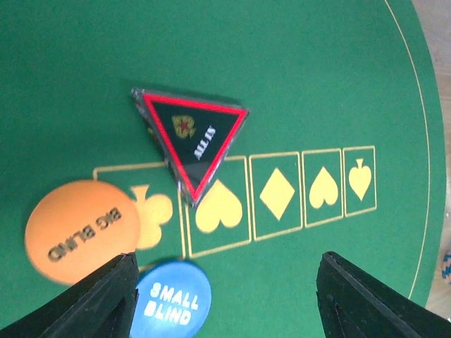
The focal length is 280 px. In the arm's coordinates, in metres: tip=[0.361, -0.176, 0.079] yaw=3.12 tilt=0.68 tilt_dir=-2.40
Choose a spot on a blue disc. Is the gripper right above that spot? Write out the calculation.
Blue disc: at (174, 298)
Where the gripper would land: (167, 235)
Offset right in the image: about 0.003 m
Offset up in the image: about -0.035 m
Image right, in the arm's axes = (cos(yaw), sin(yaw)) = (cos(3.12), sin(3.12)) = (-1.000, 0.022)
Image up, in the arm's axes = (-sin(yaw), cos(yaw)) = (-0.022, -1.000)
Move = offset right * image right + offset up * image up = 0.003 * (-1.000, 0.022) + (-0.035) * (-0.022, -1.000) = (-0.002, 0.035) m
Goal = tip + move = (0.361, -0.176) + (-0.002, 0.035) = (0.359, -0.141) m
Length of the move = sqrt((-0.002)^2 + 0.035^2) = 0.035 m
Lined up (within 0.02 m)? 0.035 >= 0.02, so no
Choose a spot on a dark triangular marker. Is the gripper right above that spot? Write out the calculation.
Dark triangular marker: at (196, 130)
Where the gripper would land: (167, 235)
Offset right in the image: about 0.013 m
Offset up in the image: about 0.056 m
Image right, in the arm's axes = (cos(yaw), sin(yaw)) = (cos(3.12), sin(3.12)) = (-1.000, 0.022)
Image up, in the arm's axes = (-sin(yaw), cos(yaw)) = (-0.022, -1.000)
Move = offset right * image right + offset up * image up = 0.013 * (-1.000, 0.022) + 0.056 * (-0.022, -1.000) = (-0.014, -0.056) m
Goal = tip + move = (0.361, -0.176) + (-0.014, -0.056) = (0.347, -0.232) m
Length of the move = sqrt((-0.014)^2 + (-0.056)^2) = 0.058 m
Lined up (within 0.02 m)? 0.058 >= 0.02, so no
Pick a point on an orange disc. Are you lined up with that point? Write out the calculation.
Orange disc: at (83, 224)
Where the gripper would land: (167, 235)
Offset right in the image: about -0.041 m
Offset up in the image: about 0.010 m
Image right, in the arm's axes = (cos(yaw), sin(yaw)) = (cos(3.12), sin(3.12)) = (-1.000, 0.022)
Image up, in the arm's axes = (-sin(yaw), cos(yaw)) = (-0.022, -1.000)
Move = offset right * image right + offset up * image up = -0.041 * (-1.000, 0.022) + 0.010 * (-0.022, -1.000) = (0.041, -0.011) m
Goal = tip + move = (0.361, -0.176) + (0.041, -0.011) = (0.402, -0.187) m
Length of the move = sqrt(0.041^2 + (-0.011)^2) = 0.042 m
Lined up (within 0.02 m)? 0.042 >= 0.02, so no
